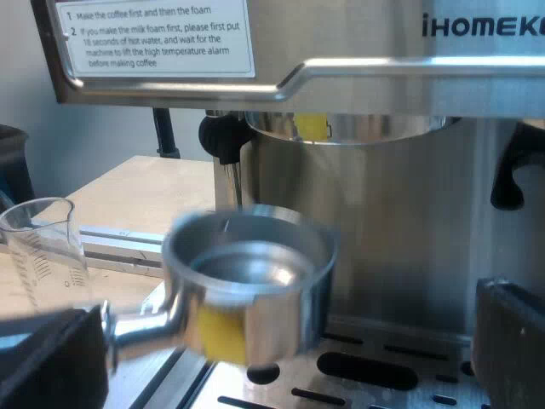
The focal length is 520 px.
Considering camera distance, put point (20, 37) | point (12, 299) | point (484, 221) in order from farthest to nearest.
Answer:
point (20, 37)
point (12, 299)
point (484, 221)

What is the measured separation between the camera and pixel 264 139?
298 millimetres

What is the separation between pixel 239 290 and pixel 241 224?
0.063 metres

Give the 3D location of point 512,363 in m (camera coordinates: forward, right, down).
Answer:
(0.093, 0.041, 0.026)

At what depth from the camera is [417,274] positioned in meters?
0.303

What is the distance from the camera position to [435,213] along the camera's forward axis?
28.4 cm

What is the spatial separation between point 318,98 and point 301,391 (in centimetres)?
17.8

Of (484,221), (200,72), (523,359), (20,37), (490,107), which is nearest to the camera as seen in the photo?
(523,359)

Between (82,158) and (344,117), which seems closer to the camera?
(344,117)

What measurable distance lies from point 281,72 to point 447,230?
16.3cm

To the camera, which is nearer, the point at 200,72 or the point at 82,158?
the point at 200,72

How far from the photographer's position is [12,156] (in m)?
0.928

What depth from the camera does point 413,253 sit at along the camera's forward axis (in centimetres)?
29.8

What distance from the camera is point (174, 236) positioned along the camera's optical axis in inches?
8.37

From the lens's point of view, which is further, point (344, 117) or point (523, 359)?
point (344, 117)

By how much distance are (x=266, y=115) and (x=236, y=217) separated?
0.059m

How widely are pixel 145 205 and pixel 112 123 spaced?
549 mm

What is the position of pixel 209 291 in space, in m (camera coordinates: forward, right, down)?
(0.178, -0.024, 0.027)

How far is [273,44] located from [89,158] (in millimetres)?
1111

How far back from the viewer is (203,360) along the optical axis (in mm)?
314

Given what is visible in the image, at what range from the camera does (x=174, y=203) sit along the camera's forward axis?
0.642m

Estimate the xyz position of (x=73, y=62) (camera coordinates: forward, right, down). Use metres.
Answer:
(0.186, -0.073, -0.054)

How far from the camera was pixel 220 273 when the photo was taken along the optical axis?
22.6cm
